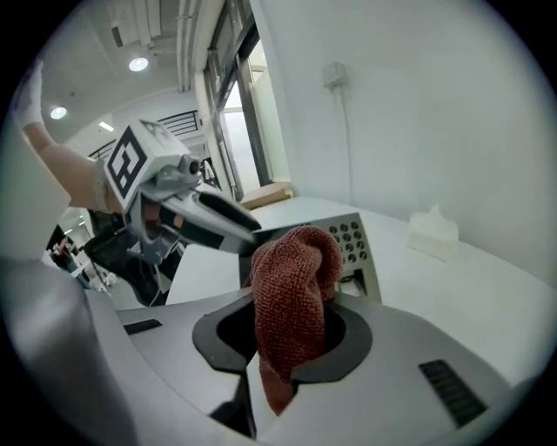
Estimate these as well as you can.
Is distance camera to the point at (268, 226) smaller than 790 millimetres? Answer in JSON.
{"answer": true}
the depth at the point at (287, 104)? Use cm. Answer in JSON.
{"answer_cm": 53.8}
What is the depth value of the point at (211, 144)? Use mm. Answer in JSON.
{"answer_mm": 3178}
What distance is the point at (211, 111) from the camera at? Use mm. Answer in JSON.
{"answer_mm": 2835}
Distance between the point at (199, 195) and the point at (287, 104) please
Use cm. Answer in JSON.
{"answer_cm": 68.8}
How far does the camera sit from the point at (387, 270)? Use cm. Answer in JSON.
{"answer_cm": 18.7}
